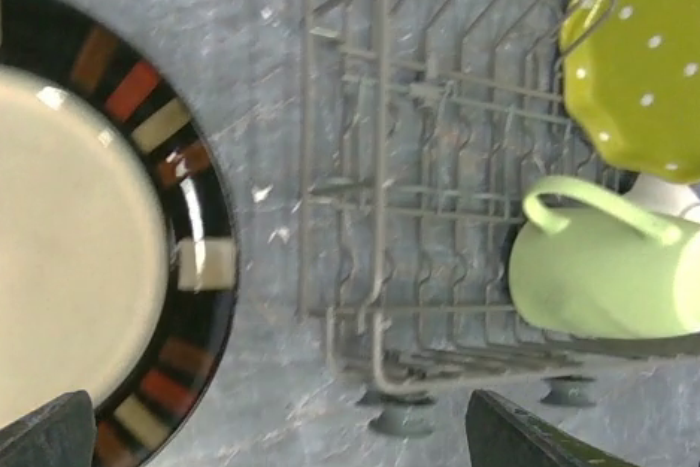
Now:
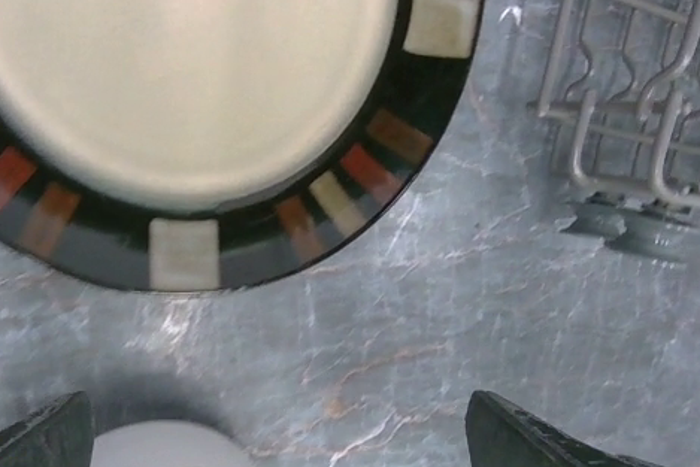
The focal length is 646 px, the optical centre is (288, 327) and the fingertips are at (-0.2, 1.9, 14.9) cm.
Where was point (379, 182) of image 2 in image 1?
[177, 397]
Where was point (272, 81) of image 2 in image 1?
[68, 332]
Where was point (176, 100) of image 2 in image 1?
out of view
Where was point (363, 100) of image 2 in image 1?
[151, 334]
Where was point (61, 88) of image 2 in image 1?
out of view
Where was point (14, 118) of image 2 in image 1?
out of view
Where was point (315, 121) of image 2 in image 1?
[111, 359]
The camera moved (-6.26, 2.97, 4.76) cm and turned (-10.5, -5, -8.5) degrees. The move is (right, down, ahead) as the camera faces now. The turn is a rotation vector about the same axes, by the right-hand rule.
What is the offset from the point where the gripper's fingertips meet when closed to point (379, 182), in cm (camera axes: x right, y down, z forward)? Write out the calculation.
Same point in image 1: (177, 397)
Lens distortion: small
Without the rotation = (177, 397) rotated by (10.5, 5, 8.5) degrees = (234, 266)
Disparity in x = 234 − 379 = -145 px
Pixels from centre = 234 − 288 = -54 px
Depth = (focal length × move right − pixels from centre × move ahead) ÷ disparity = (646 × (-6.26) − (-54) × 4.76) ÷ (-145) = (-4043.96 − (-257.04)) ÷ (-145) = -3786.92 ÷ (-145) = 26.1 cm
Right of the camera = (x − centre x) × depth ÷ focal length = (379 − 288) × 26.1 ÷ 646 = 3.7 cm
Down from the camera = (y − centre y) × depth ÷ focal length = (182 − 327) × 26.1 ÷ 646 = -5.9 cm
From the fingertips = (right, down, depth) − fingertips = (3.7, -5.9, 26.1) − (-0.2, 1.9, 14.9) = (3.9, -7.8, 11.2) cm
Would closing now pinch that exact spot? no
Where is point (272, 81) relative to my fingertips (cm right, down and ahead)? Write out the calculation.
Same point in image 1: (68, 332)
Lens distortion: small
Without the rotation = (68, 332) rotated by (10.5, 5, 8.5) degrees = (136, 186)
Disparity in x = 136 − 272 = -136 px
Pixels from centre = 136 − 288 = -152 px
Depth = (focal length × move right − pixels from centre × move ahead) ÷ disparity = (646 × (-6.26) − (-152) × 4.76) ÷ (-136) = (-4043.96 − (-723.52)) ÷ (-136) = -3320.44 ÷ (-136) = 24.4 cm
Right of the camera = (x − centre x) × depth ÷ focal length = (272 − 288) × 24.4 ÷ 646 = -0.6 cm
Down from the camera = (y − centre y) × depth ÷ focal length = (81 − 327) × 24.4 ÷ 646 = -9.3 cm
From the fingertips = (right, down, depth) − fingertips = (-0.6, -9.3, 24.4) − (-0.2, 1.9, 14.9) = (-0.4, -11.2, 9.5) cm
Would closing now pinch that exact spot? no
